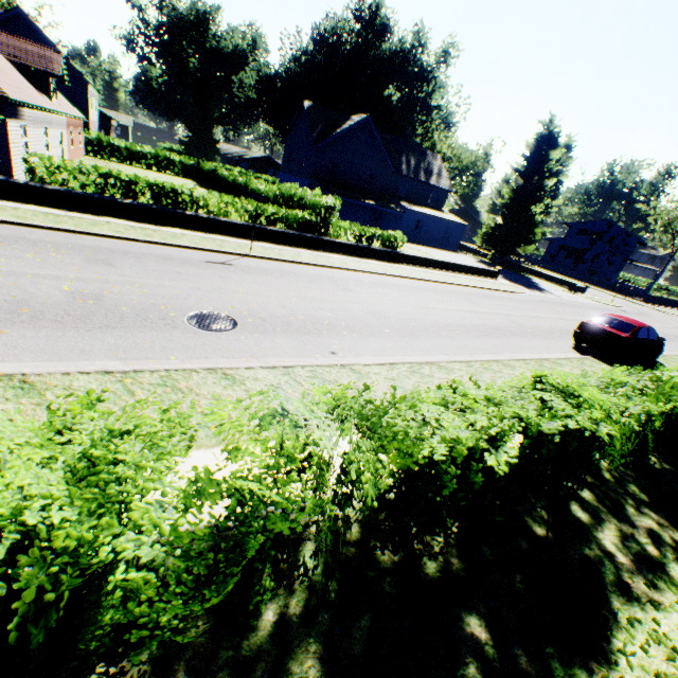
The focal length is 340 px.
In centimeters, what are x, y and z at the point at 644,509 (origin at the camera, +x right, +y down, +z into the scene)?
(513, 286, 570)

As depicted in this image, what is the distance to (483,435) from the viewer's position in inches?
129

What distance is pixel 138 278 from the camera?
923 centimetres

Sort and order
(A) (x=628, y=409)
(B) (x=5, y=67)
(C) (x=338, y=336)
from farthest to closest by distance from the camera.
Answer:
(B) (x=5, y=67), (C) (x=338, y=336), (A) (x=628, y=409)

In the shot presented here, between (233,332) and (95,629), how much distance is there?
20.0 feet

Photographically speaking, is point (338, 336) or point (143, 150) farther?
point (143, 150)

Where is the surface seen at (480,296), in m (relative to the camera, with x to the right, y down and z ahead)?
(8.21, -2.49, 19.67)

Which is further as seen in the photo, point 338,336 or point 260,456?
point 338,336

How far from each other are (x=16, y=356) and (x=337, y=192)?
3343 centimetres

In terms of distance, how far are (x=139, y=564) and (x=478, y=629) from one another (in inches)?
129

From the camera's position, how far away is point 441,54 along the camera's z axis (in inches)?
1903

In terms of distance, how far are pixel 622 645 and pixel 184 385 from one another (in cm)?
625

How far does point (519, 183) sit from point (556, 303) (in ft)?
73.6

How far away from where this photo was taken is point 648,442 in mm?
6512

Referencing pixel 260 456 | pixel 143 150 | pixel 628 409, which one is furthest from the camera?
pixel 143 150

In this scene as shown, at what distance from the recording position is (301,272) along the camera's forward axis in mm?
14203

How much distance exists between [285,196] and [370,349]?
59.5 feet

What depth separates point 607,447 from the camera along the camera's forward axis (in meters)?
5.32

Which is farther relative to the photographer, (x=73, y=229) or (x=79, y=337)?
(x=73, y=229)

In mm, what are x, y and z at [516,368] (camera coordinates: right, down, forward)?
(5230, 859, 9992)

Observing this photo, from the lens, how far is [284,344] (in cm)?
785

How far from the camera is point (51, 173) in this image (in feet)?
44.2

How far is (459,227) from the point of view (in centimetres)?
4316
